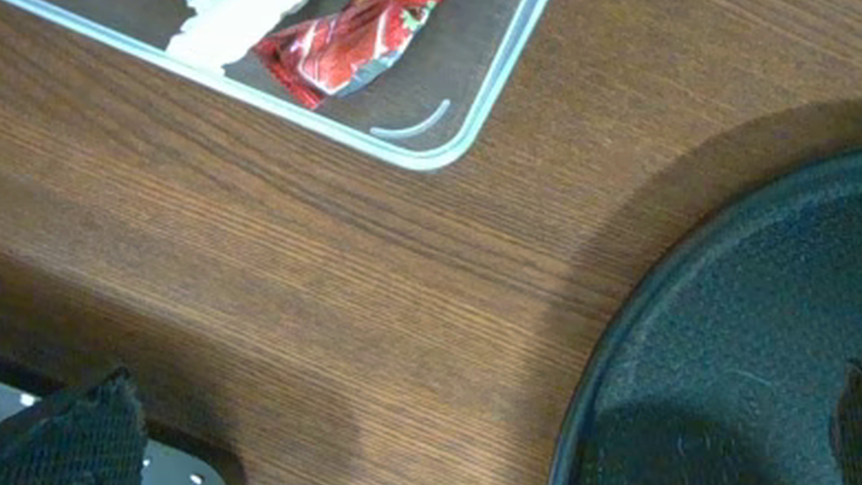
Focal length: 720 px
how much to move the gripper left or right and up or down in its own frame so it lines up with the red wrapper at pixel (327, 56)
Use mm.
The gripper should go 69 mm left and 24 mm down.
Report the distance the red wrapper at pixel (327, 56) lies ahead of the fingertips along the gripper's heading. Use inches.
8.4 in forward.
